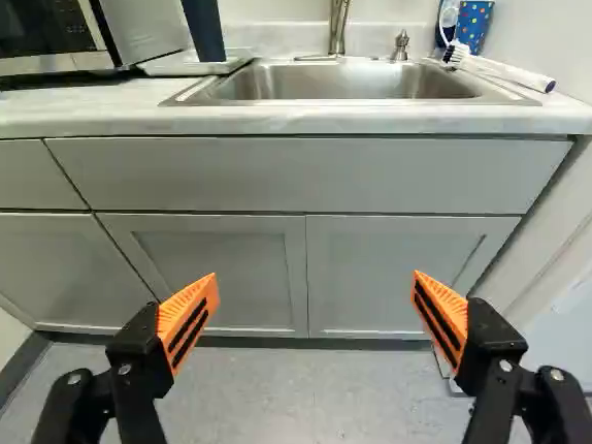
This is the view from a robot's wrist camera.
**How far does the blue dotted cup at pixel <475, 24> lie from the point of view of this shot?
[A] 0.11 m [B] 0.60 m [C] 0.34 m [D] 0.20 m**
[B]

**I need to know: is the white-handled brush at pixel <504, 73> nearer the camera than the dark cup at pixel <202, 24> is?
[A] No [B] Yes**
[B]

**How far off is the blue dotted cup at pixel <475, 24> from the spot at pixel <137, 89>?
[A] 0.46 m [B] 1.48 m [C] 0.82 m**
[C]

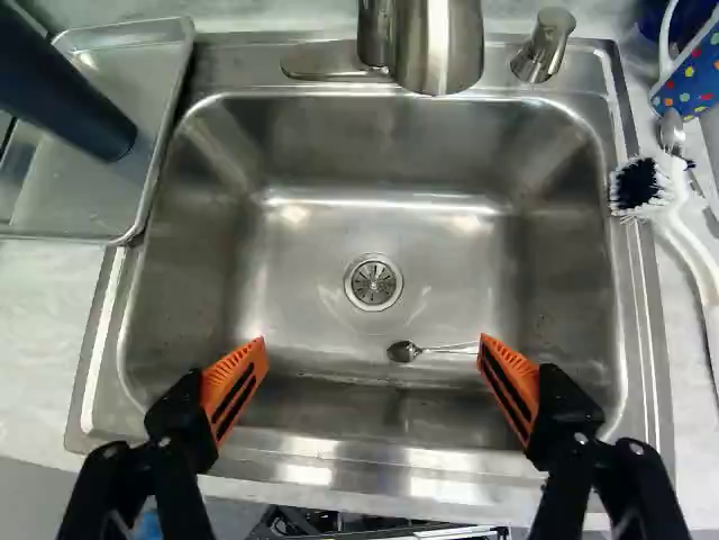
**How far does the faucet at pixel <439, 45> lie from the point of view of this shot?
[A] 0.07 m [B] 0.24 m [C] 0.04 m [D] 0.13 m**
[D]

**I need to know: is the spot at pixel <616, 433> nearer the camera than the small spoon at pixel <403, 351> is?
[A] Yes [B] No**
[A]

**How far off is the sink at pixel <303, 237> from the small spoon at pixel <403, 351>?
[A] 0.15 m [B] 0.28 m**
[B]

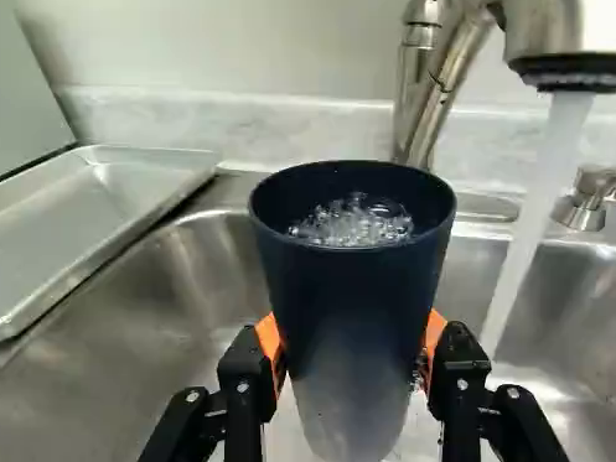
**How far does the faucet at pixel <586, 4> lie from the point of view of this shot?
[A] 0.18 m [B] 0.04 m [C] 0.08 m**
[C]

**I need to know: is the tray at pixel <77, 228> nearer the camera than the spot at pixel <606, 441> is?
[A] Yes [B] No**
[B]

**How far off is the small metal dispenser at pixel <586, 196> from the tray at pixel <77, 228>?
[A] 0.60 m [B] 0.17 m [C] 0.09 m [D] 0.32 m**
[A]

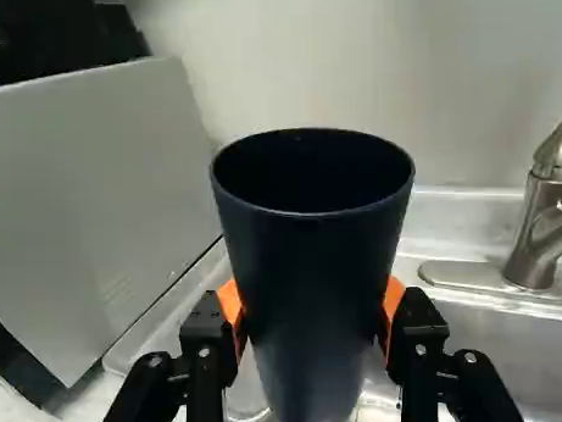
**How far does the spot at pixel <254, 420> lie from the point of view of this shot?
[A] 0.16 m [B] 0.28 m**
[B]

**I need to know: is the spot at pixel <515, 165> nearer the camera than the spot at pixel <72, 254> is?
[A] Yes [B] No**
[B]

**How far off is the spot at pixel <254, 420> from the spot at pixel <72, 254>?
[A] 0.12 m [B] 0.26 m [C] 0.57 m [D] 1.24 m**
[B]

